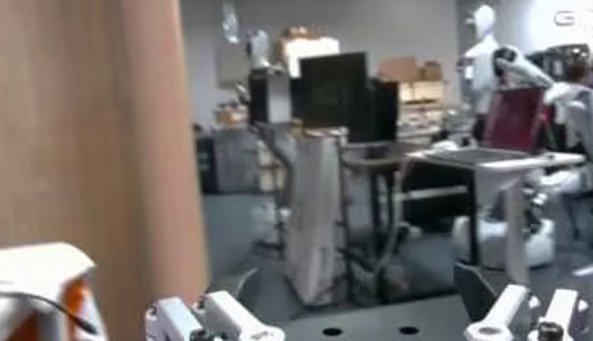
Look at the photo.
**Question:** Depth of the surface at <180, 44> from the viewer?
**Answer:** 4.7 ft

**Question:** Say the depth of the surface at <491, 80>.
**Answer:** 9.5 ft

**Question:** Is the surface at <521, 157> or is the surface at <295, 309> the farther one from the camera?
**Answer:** the surface at <295, 309>

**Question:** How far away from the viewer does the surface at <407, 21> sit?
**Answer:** 23.9 ft

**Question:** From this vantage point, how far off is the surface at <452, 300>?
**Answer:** 2.1 ft

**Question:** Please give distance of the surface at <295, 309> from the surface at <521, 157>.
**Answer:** 4.9 ft

